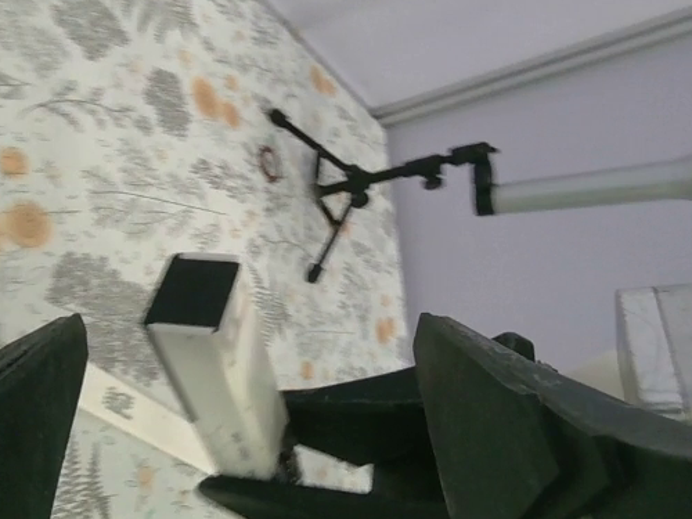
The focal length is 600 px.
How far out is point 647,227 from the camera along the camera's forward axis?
0.87 metres

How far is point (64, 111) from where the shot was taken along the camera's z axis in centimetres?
37.7

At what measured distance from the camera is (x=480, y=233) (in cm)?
95.8

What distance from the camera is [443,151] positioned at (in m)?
1.01

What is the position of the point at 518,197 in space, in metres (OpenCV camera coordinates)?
(0.164, -0.061, 0.607)

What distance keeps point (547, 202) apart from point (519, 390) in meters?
0.53

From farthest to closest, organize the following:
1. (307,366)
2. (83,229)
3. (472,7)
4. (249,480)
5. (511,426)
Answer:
(472,7), (307,366), (83,229), (249,480), (511,426)

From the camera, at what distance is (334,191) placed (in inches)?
27.12

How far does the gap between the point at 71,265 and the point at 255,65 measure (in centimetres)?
36.7

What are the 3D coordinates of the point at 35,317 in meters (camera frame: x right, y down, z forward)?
(-0.183, 0.034, 0.329)

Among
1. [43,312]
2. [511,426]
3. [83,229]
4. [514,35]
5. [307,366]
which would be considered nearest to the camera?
[511,426]

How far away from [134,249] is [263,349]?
10.07 inches

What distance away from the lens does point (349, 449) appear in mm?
256

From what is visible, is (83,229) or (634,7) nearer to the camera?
(83,229)

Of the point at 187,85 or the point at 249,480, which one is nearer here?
the point at 249,480

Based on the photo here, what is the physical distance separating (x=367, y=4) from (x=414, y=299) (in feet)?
1.48

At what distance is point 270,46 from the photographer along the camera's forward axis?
69.0 cm

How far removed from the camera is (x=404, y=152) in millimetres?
1039

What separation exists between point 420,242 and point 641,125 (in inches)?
13.78

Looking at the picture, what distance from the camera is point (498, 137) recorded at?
3.201 feet

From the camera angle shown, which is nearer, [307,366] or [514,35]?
[307,366]

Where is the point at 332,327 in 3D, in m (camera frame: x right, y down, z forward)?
(-0.018, 0.079, 0.702)
